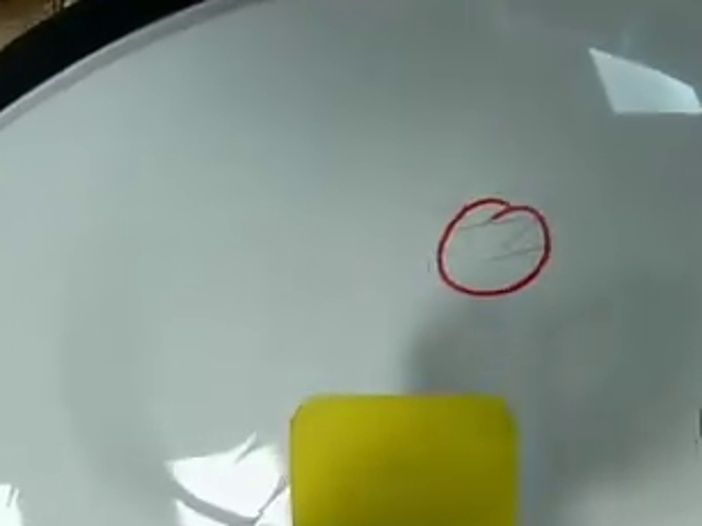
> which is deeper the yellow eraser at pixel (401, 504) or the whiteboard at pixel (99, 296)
The whiteboard
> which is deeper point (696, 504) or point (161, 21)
Point (161, 21)
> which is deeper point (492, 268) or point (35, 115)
Point (35, 115)
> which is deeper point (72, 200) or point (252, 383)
Point (72, 200)
